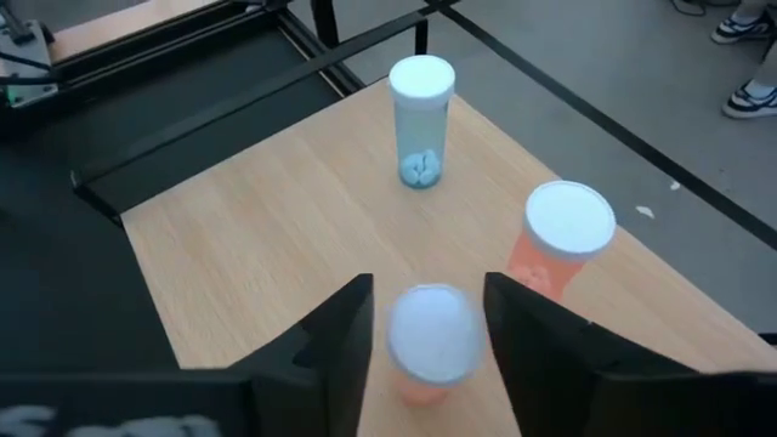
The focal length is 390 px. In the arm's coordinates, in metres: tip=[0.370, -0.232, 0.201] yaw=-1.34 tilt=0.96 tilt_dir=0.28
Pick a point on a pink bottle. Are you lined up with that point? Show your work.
Pink bottle: at (427, 340)
Where the gripper would land if it went straight down: (428, 287)
Offset right in the image ≈ -0.001 m
Offset up in the image ≈ -0.015 m
Image right, in the arm's axes = (cos(yaw), sin(yaw)) = (cos(-1.34), sin(-1.34)) = (0.229, -0.973)
Image up, in the arm's axes = (-sin(yaw), cos(yaw)) = (0.973, 0.229)
Move = offset right * image right + offset up * image up = -0.001 * (0.229, -0.973) + (-0.015) * (0.973, 0.229) = (-0.015, -0.002) m
Goal = tip + move = (0.370, -0.232) + (-0.015, -0.002) = (0.355, -0.234) m
Distance to move = sqrt((-0.015)^2 + (-0.002)^2) = 0.015 m
Lined up (within 0.02 m)? 0.015 < 0.02, so yes
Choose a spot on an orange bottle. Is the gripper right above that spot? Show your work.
Orange bottle: at (561, 248)
Where the gripper would land if it went straight down: (428, 287)
Offset right in the image ≈ 0.040 m
Offset up in the image ≈ 0.011 m
Image right, in the arm's axes = (cos(yaw), sin(yaw)) = (cos(-1.34), sin(-1.34)) = (0.229, -0.973)
Image up, in the arm's axes = (-sin(yaw), cos(yaw)) = (0.973, 0.229)
Move = offset right * image right + offset up * image up = 0.040 * (0.229, -0.973) + 0.011 * (0.973, 0.229) = (0.020, -0.036) m
Goal = tip + move = (0.370, -0.232) + (0.020, -0.036) = (0.390, -0.268) m
Distance to move = sqrt(0.020^2 + (-0.036)^2) = 0.041 m
Lined up (within 0.02 m)? 0.041 >= 0.02, so no
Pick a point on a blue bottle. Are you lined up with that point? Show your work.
Blue bottle: at (423, 121)
Where the gripper would land if it went straight down: (428, 287)
Offset right in the image ≈ 0.002 m
Offset up in the image ≈ 0.080 m
Image right, in the arm's axes = (cos(yaw), sin(yaw)) = (cos(-1.34), sin(-1.34)) = (0.229, -0.973)
Image up, in the arm's axes = (-sin(yaw), cos(yaw)) = (0.973, 0.229)
Move = offset right * image right + offset up * image up = 0.002 * (0.229, -0.973) + 0.080 * (0.973, 0.229) = (0.078, 0.016) m
Goal = tip + move = (0.370, -0.232) + (0.078, 0.016) = (0.448, -0.216) m
Distance to move = sqrt(0.078^2 + 0.016^2) = 0.080 m
Lined up (within 0.02 m)? 0.080 >= 0.02, so no
